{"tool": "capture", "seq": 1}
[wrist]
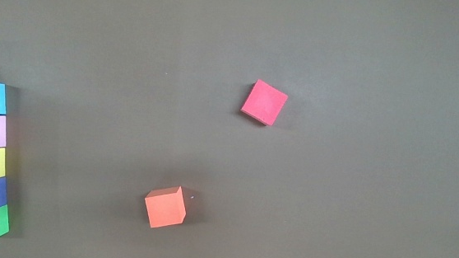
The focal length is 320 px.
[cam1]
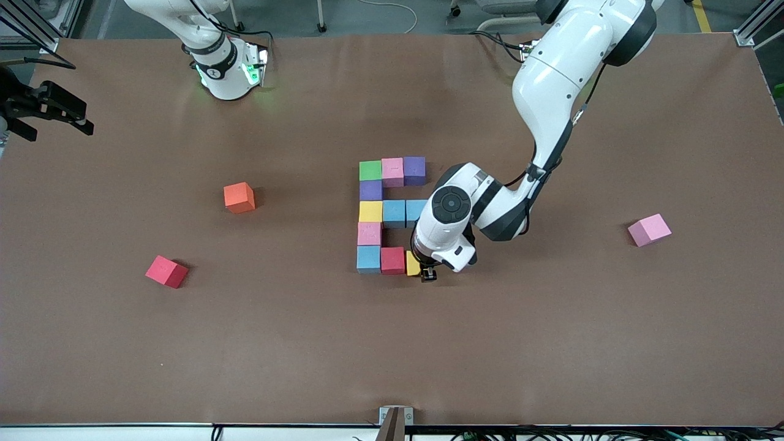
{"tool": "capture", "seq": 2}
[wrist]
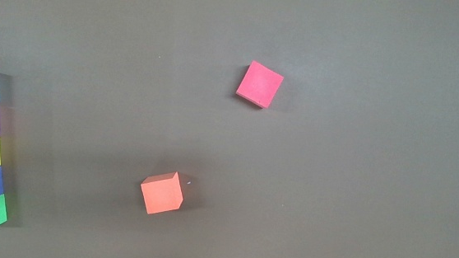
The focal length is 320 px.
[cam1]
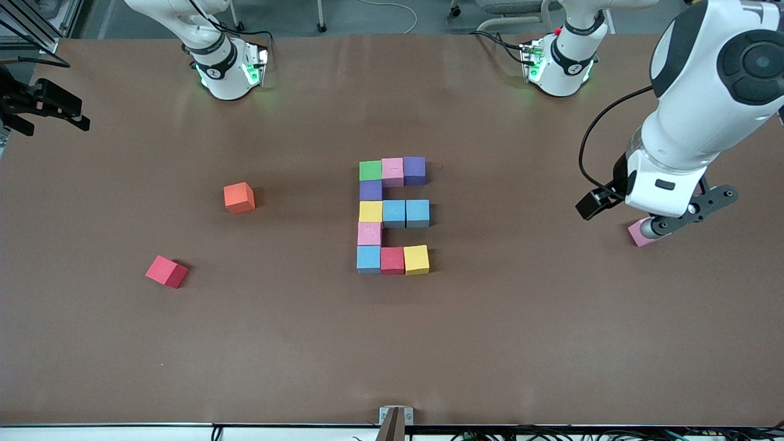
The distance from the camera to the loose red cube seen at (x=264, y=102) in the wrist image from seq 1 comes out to 56.2 cm.
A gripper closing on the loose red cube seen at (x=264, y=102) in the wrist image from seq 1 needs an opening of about 6.4 cm.
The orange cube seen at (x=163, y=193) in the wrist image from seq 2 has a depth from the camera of 59.0 cm.
